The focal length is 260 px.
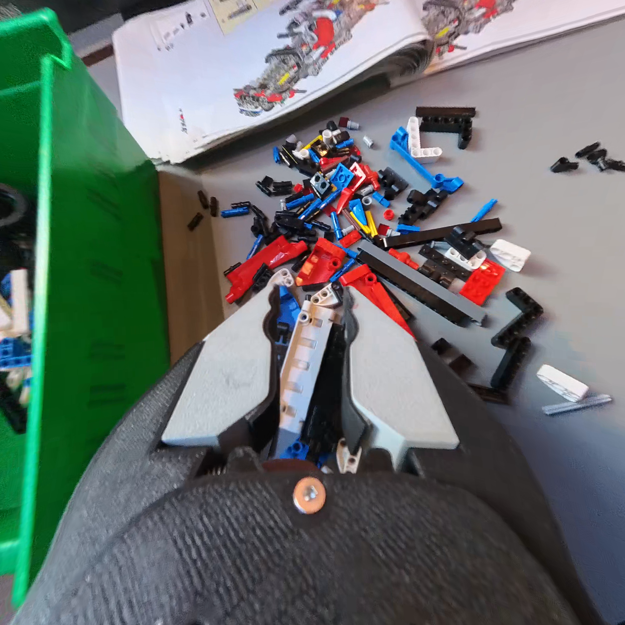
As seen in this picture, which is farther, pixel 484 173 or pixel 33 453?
pixel 484 173

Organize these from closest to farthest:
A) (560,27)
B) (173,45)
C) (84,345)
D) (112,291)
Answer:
(84,345) → (112,291) → (560,27) → (173,45)

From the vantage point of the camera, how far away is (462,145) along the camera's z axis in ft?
0.70

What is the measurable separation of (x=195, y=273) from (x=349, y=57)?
21.8cm

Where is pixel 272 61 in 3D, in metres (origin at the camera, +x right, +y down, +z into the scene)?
(-0.035, -0.226, 0.235)

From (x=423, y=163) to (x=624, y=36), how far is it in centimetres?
20.5

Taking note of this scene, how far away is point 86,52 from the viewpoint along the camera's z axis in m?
0.29

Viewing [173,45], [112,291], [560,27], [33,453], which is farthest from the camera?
[173,45]

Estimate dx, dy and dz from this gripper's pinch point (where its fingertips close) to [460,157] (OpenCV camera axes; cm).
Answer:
(12.2, -11.3, 6.3)

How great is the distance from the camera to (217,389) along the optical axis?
0.08 metres

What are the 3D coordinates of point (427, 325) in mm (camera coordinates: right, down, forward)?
(84, 10, 190)

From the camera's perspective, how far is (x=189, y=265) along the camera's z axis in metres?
0.22

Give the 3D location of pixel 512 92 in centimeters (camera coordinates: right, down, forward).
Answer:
(17.0, -18.7, 22.3)

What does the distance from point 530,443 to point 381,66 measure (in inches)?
11.86

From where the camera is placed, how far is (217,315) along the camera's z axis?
209 mm

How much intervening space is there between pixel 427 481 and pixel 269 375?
0.05 meters

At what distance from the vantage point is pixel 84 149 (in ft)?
0.50

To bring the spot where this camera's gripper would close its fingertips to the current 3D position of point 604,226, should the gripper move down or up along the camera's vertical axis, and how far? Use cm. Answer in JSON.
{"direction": "up", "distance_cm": 4.8}

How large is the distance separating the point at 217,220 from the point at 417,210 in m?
0.17

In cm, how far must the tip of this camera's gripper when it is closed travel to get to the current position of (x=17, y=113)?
24.7

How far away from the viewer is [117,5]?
0.29 m

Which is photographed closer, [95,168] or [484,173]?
[95,168]

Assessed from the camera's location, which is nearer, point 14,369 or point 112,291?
point 112,291

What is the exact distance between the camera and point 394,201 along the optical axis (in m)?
0.21

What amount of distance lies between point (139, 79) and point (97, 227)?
229mm

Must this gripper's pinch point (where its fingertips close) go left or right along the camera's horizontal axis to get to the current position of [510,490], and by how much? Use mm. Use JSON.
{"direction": "right", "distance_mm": 41}

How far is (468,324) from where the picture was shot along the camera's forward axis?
18.7cm
